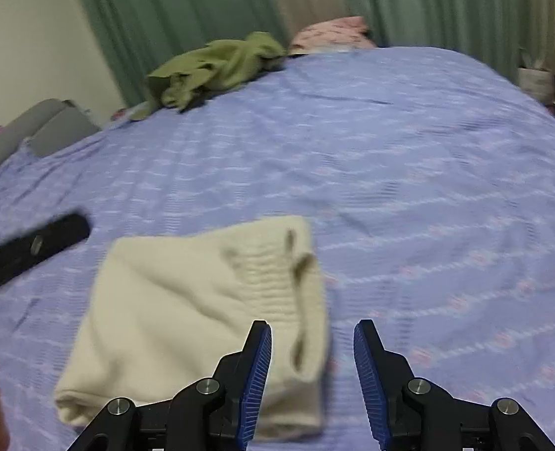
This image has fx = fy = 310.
Operator: Which is the closer of the two, the surface at (x=425, y=227) or the surface at (x=401, y=142)?
A: the surface at (x=425, y=227)
B: the surface at (x=401, y=142)
Robot: A
Operator: For my depth test, please say which of the surface at (x=391, y=55) and the surface at (x=186, y=209) is the farther object.
A: the surface at (x=186, y=209)
B: the surface at (x=391, y=55)
Robot: B
Operator: In terms of depth, which comes first from the camera: the surface at (x=430, y=217) or the surface at (x=303, y=198)?
A: the surface at (x=303, y=198)
B: the surface at (x=430, y=217)
Robot: B
Operator: Looking at this photo, what's the depth of the surface at (x=69, y=320)?
A: 409mm
B: 1258mm
C: 865mm
D: 595mm
Robot: A
Operator: Roughly how far is the surface at (x=430, y=217) from the surface at (x=425, y=227) in the actual scene?
A: 5mm
B: 2mm
C: 9mm
D: 19mm
Robot: D
